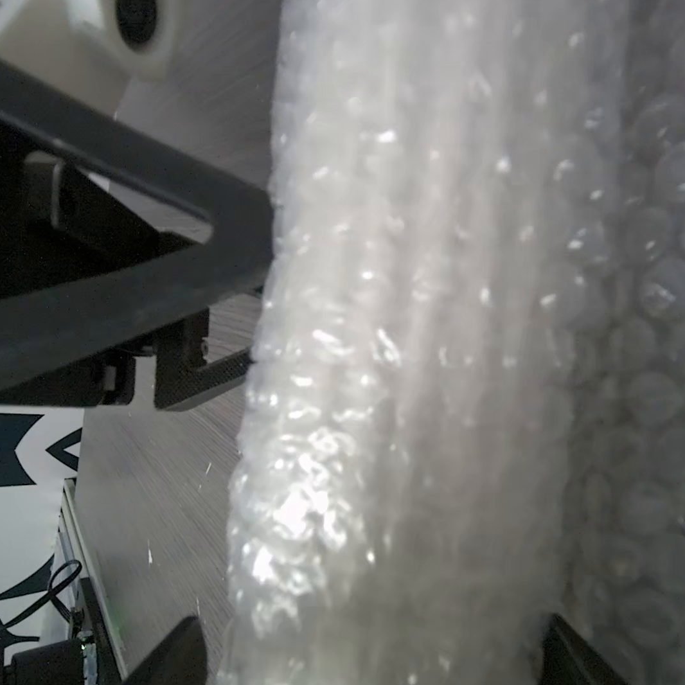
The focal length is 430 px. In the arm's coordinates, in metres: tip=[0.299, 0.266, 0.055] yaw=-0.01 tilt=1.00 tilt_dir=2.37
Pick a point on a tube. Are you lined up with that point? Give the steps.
Tube: pixel (384, 399)
Spot straight below the gripper: (383, 634)
Gap right in the picture ≈ 0.023 m
Gap up in the picture ≈ 0.044 m
Picture right, in the arm's axes = (cos(yaw), sin(yaw)) = (cos(-0.01), sin(-0.01)) = (1.000, -0.010)
Picture up, in the arm's axes = (-sin(yaw), cos(yaw)) = (0.010, 1.000)
Move = gap right * picture right + gap up * picture up = 0.023 * (1.000, -0.010) + 0.044 * (0.010, 1.000) = (0.023, 0.044) m
Target = tip + move = (0.299, 0.266) + (0.023, 0.044) = (0.322, 0.310) m
Distance to move = sqrt(0.023^2 + 0.044^2) = 0.050 m
Lined up (within 0.02 m)? 0.050 >= 0.02, so no
